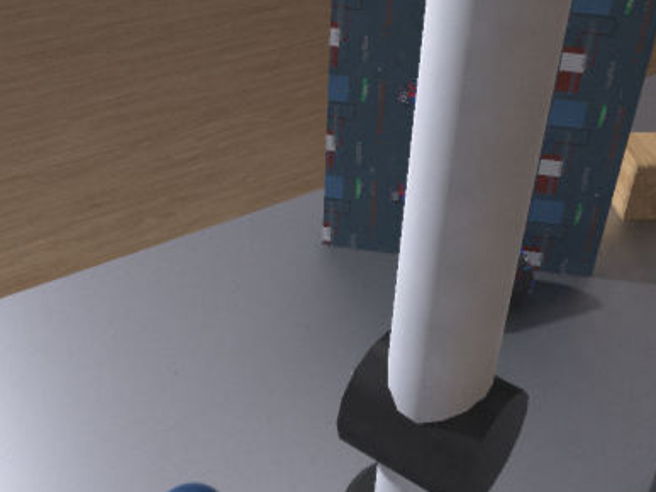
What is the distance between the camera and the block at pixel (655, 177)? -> 67.5 centimetres
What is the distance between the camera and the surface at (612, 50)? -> 53.9 centimetres
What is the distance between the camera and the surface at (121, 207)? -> 193.1 centimetres
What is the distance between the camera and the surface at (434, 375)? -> 35.1 centimetres
